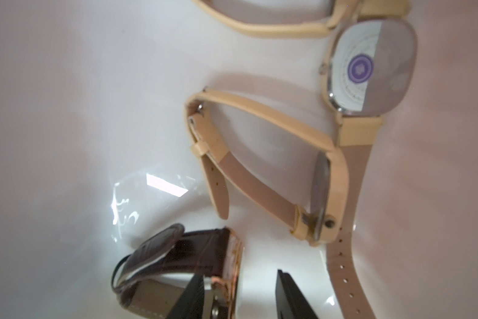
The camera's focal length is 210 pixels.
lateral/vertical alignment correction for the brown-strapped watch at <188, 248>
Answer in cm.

Left: 2.5cm, up: 1.7cm

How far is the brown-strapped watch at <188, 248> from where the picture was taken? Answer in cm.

9.1cm

